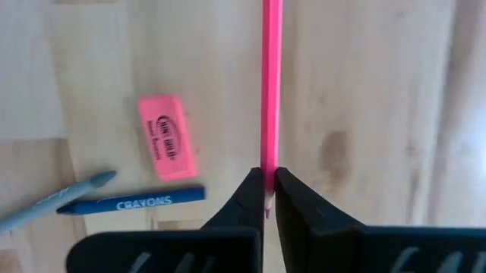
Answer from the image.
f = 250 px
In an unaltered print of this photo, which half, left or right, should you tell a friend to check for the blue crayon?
Left
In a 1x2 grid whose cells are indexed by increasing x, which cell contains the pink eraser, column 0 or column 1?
Column 0
